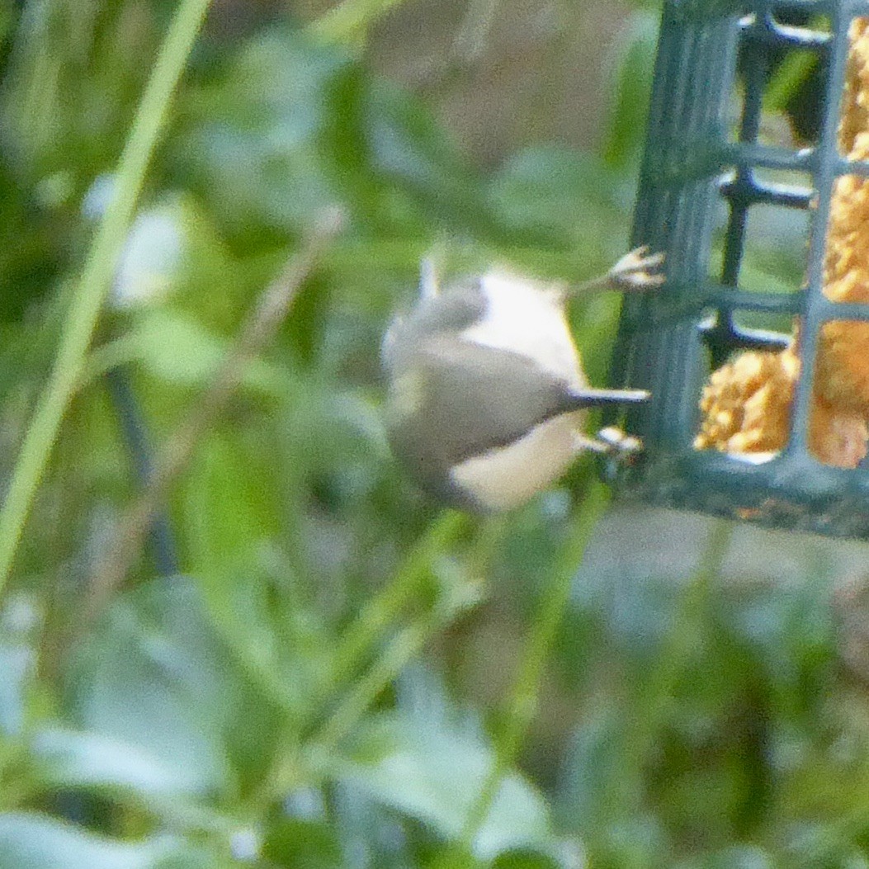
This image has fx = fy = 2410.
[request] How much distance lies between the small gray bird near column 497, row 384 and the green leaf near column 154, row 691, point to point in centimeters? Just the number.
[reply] 10.9
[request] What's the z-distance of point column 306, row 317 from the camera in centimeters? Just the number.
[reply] 64.8
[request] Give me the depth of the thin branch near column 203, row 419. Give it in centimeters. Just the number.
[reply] 50.8
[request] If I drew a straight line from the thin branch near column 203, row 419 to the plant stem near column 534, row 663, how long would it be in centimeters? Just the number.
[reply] 8.7
